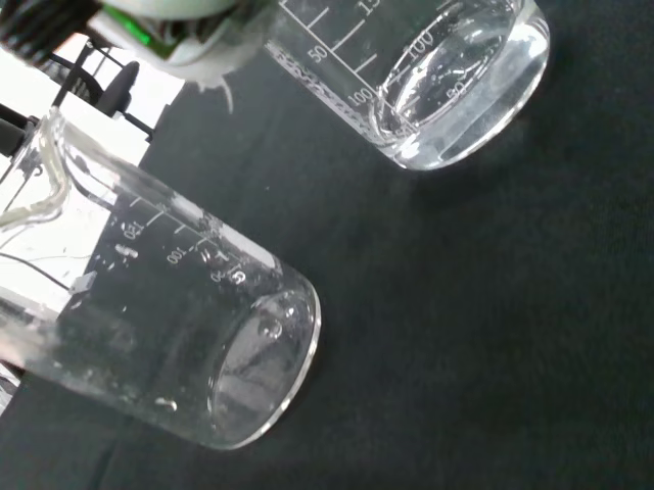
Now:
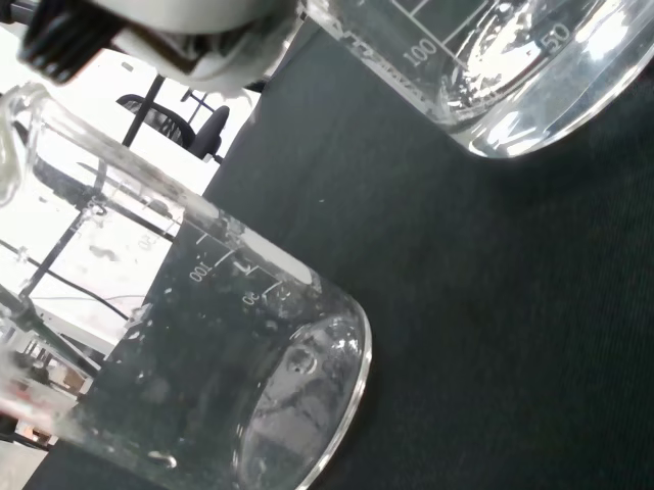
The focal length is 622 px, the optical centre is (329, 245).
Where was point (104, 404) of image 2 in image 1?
[122, 365]
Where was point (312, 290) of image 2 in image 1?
[275, 272]
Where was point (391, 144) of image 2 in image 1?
[327, 142]
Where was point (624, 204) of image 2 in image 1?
[500, 214]
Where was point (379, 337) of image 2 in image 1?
[326, 307]
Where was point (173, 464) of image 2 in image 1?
[174, 408]
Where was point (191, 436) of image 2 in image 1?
[187, 386]
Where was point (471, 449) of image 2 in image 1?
[397, 384]
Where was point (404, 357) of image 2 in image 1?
[346, 322]
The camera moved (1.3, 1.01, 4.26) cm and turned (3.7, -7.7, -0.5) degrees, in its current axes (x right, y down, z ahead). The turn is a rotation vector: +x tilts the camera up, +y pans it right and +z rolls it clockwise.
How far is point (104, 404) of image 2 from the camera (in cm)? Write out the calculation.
In image 1: (122, 365)
Lens distortion: small
Corrected for the turn = (122, 365) rotated by (-3.7, 7.7, 0.5) degrees = (208, 401)
Disparity in x = 208 − 104 = 104 px
Pixels from centre = 208 − 329 = -121 px
Depth = (focal length × move right − pixels from centre × move ahead) / disparity = (622 × 1.3 − (-121) × 4.26) / 104 = (808.6 − (-515.46)) / 104 = 1324.06 / 104 = 12.7 cm
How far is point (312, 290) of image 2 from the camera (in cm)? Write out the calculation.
In image 1: (275, 272)
Lens distortion: small
Corrected for the turn = (275, 272) rotated by (-3.7, 7.7, 0.5) degrees = (358, 312)
Disparity in x = 358 − 312 = 46 px
Pixels from centre = 358 − 329 = 29 px
Depth = (focal length × move right − pixels from centre × move ahead) / disparity = (622 × 1.3 − 29 × 4.26) / 46 = (808.6 − 123.54) / 46 = 685.06 / 46 = 14.9 cm
